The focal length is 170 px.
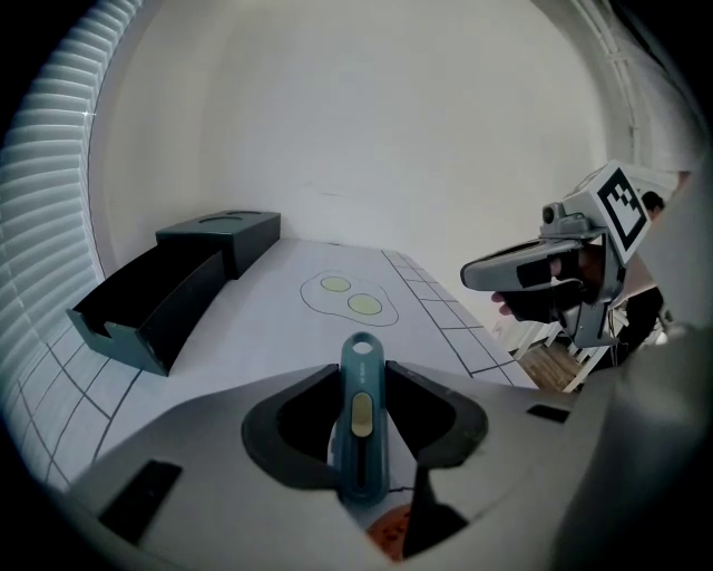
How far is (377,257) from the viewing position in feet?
1.292

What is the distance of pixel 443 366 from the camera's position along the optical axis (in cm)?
14.6

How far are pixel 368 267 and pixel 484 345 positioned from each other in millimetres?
235

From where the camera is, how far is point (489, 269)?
119 mm

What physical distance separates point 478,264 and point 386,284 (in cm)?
16.1

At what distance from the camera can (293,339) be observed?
0.477 ft

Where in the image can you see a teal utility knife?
(362,419)

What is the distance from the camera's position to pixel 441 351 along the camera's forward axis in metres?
0.162

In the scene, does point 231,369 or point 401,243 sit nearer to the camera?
point 231,369

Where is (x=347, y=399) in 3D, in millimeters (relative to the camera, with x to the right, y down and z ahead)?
(-6, 66, 85)

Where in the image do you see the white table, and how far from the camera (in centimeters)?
[257, 334], 14.0 centimeters

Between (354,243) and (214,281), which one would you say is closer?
(214,281)

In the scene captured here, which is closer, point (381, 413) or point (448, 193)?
point (381, 413)

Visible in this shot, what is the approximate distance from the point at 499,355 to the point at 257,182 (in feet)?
1.803

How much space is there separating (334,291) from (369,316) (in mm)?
63

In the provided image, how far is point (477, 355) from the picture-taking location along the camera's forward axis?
16.2 centimetres

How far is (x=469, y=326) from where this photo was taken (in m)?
0.210

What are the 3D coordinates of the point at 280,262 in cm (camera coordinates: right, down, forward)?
(-13.4, -3.8, 27.6)

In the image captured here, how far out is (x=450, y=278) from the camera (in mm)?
542
